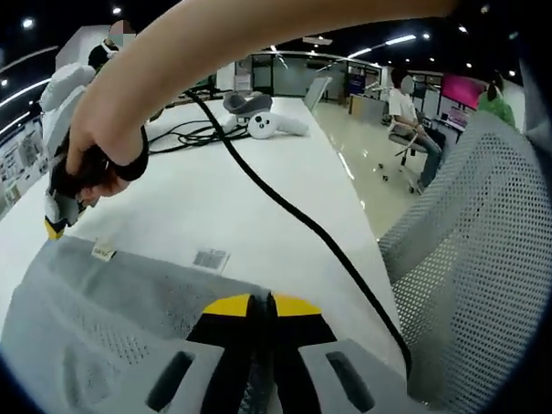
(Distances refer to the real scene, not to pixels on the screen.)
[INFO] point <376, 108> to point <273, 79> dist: 3.31 metres
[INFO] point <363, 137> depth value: 3.33 metres
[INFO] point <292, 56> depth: 4.83 metres
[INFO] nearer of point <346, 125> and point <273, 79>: point <346, 125>
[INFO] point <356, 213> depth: 0.20 metres
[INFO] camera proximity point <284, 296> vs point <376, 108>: point <284, 296>
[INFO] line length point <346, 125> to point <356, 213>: 4.48 metres
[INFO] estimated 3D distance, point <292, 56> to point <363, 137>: 3.94 metres
